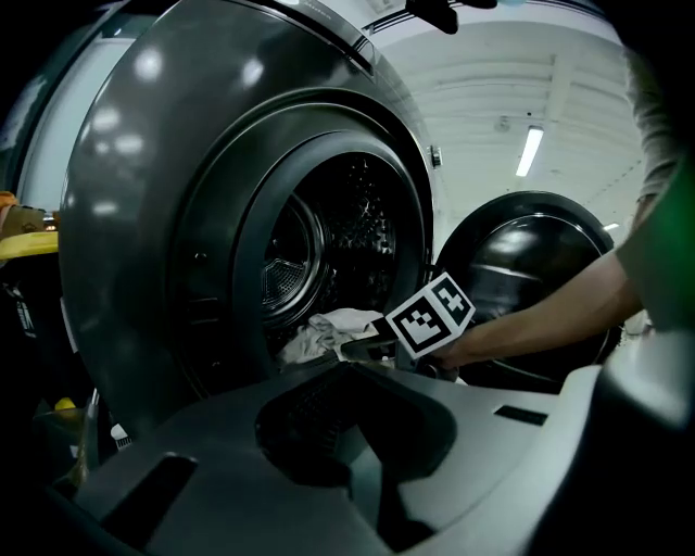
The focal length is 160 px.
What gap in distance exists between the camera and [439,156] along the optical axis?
307 mm

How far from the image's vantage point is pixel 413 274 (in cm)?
40.3

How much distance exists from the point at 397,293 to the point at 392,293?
1.5 cm

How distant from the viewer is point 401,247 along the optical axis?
15.64 inches

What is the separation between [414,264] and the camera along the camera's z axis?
0.397m

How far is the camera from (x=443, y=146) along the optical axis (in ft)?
7.085

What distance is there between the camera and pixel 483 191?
10.748ft

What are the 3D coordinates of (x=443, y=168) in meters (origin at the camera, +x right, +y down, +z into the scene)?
(2.143, -2.476, 2.884)

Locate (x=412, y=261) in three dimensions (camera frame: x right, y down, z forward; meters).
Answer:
(0.167, -0.051, 0.397)

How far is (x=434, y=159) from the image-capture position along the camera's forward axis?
12.14 inches

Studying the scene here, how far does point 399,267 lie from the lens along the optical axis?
0.413m

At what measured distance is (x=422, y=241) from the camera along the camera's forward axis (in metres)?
0.378

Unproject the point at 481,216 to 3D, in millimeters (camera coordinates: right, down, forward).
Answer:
(301, -144, 291)

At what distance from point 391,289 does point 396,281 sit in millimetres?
25
